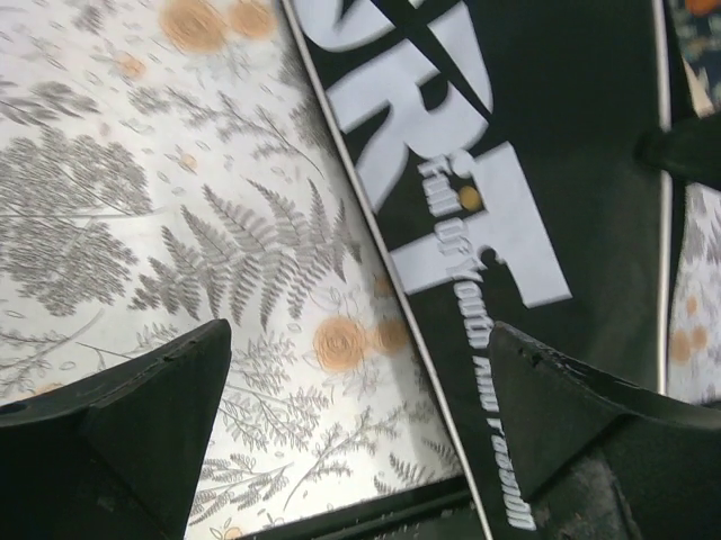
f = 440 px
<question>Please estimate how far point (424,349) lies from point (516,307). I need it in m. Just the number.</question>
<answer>0.075</answer>
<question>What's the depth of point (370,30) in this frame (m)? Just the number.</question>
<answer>0.270</answer>
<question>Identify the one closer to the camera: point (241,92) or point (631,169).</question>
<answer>point (631,169)</answer>
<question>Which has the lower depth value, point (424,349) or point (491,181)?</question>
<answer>point (491,181)</answer>
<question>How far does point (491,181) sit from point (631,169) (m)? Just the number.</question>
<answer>0.064</answer>
